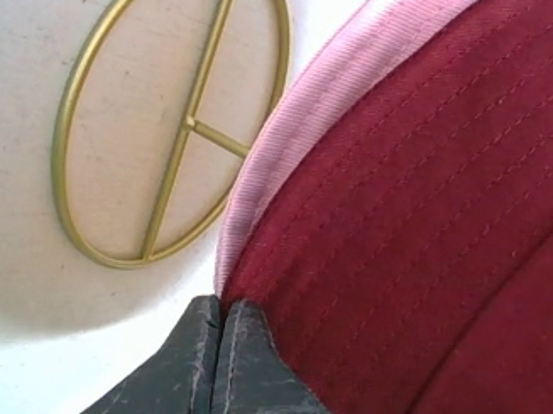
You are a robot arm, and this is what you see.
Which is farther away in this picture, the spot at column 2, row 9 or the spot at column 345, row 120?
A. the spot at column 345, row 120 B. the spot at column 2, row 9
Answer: B.
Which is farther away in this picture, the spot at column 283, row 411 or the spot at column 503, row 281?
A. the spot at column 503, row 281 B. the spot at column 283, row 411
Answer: A.
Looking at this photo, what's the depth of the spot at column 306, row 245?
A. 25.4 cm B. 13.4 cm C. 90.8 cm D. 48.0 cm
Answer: B.
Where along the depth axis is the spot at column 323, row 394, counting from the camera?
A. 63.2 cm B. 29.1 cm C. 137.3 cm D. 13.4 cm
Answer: D.
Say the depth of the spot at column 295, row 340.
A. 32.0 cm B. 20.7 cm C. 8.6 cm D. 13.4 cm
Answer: D.
